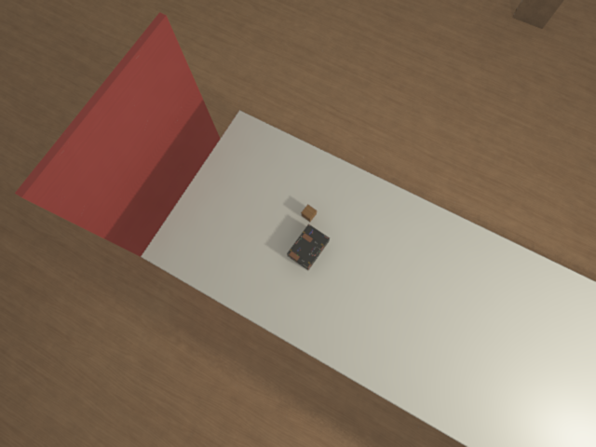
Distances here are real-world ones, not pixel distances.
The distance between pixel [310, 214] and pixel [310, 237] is 0.064 m.
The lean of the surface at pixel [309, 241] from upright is 90 deg.
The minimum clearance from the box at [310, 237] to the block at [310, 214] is 0.015 m.
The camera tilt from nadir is 17 deg.
